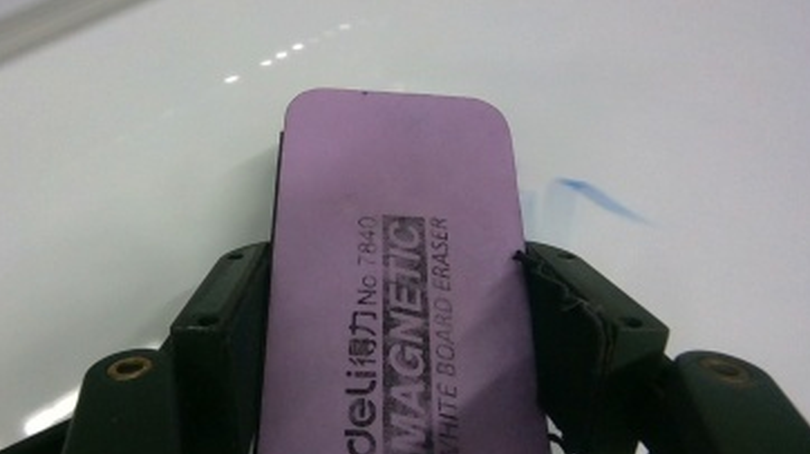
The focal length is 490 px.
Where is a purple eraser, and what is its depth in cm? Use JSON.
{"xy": [403, 448], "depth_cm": 7.6}
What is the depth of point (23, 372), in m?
0.11
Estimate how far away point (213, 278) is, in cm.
8.2
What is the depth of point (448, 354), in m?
0.08
